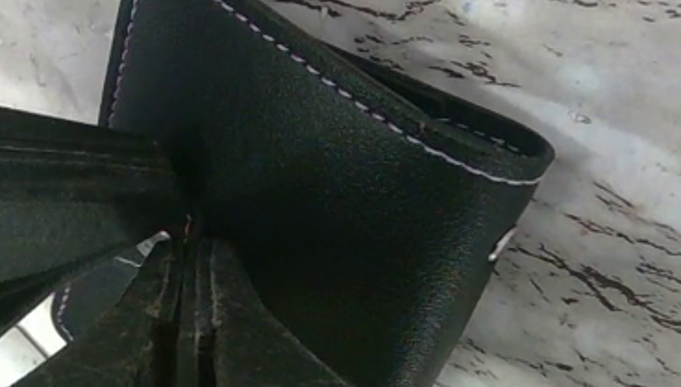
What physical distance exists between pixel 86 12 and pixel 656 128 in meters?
0.111

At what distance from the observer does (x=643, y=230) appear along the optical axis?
123mm

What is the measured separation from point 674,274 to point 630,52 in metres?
0.034

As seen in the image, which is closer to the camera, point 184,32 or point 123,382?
point 123,382

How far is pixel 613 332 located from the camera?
13.2 centimetres

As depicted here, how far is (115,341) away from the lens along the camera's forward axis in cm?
9.1

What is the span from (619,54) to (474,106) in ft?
0.072

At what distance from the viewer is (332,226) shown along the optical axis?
12.6 centimetres

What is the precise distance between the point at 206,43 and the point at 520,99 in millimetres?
50

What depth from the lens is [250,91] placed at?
126 millimetres

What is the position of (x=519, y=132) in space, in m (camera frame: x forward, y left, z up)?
(0.123, -0.026, 0.009)

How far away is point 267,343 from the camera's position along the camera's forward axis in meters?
0.093

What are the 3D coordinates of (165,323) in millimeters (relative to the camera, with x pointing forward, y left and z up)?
(98, 22, -16)

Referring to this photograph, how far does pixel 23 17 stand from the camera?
17.4cm

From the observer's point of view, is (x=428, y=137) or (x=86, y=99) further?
(x=86, y=99)

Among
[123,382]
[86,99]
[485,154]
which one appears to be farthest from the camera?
[86,99]

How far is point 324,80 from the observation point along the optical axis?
11.8 centimetres

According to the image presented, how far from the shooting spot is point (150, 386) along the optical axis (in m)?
0.079

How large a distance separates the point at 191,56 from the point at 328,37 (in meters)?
0.023

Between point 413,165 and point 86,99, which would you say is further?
point 86,99

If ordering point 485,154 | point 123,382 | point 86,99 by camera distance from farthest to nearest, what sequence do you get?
point 86,99, point 485,154, point 123,382

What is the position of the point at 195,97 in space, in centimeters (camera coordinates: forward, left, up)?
(13.3, 2.5, 1.6)

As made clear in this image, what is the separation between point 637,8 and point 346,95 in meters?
0.040
